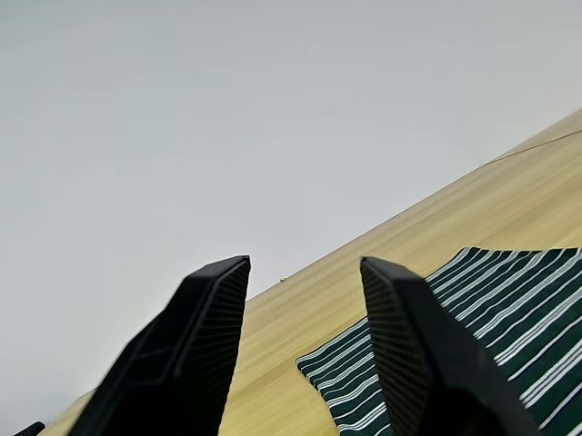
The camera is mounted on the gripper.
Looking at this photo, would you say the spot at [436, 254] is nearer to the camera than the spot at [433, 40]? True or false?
True.

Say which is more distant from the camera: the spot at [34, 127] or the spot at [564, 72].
The spot at [564, 72].

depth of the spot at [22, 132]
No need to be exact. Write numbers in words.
Fifty-nine centimetres.

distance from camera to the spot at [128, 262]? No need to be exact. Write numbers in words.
Sixty-six centimetres.

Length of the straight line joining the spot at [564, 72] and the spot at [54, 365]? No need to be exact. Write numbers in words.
One hundred fifty centimetres.

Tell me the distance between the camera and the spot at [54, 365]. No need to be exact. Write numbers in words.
Sixty-six centimetres.

